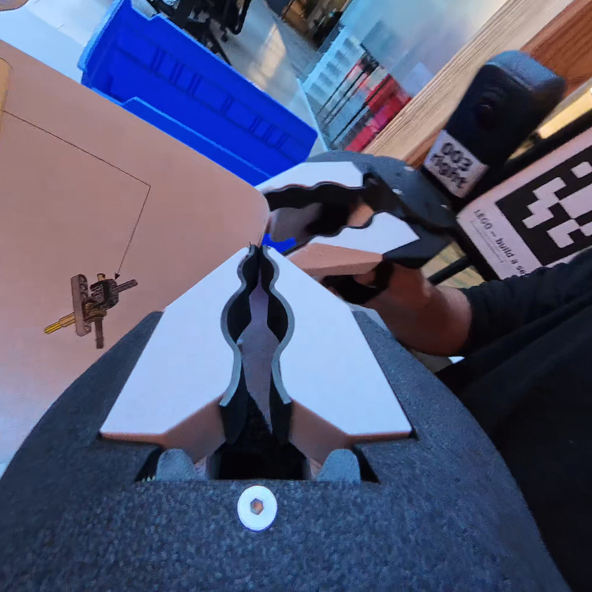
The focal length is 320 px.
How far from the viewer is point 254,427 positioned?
21.8 cm

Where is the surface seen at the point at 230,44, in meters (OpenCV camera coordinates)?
(-0.758, -2.860, 3.489)

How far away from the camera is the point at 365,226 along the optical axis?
193 millimetres

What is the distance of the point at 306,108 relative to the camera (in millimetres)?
4212

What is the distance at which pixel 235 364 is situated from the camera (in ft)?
0.258

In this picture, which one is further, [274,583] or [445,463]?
[445,463]

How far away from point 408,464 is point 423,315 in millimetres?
347

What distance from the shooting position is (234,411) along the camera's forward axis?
71 millimetres

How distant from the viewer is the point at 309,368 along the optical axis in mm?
80

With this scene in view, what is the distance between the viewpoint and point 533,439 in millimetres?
336

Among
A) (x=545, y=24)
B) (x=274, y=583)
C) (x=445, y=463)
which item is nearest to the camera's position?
(x=274, y=583)

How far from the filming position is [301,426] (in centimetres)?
7.2

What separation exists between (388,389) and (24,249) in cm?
17.7

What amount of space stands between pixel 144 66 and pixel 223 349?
0.419m

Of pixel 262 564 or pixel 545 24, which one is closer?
pixel 262 564

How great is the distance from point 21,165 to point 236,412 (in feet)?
0.507

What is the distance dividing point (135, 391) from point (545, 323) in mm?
415

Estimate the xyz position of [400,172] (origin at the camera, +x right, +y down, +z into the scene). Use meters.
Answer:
(0.072, -0.089, 0.236)

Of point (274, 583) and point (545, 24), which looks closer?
point (274, 583)

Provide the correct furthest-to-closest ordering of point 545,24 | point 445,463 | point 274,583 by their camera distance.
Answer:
1. point 545,24
2. point 445,463
3. point 274,583

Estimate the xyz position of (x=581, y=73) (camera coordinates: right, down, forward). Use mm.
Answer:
(551, -436, 678)

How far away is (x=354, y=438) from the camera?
6.6cm

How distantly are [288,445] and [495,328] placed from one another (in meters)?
0.315
